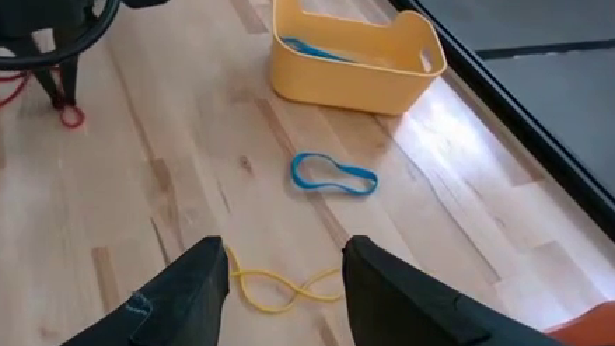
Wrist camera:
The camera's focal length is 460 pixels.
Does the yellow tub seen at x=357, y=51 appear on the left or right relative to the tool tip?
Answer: right
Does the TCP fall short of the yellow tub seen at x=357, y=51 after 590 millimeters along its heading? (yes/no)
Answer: no
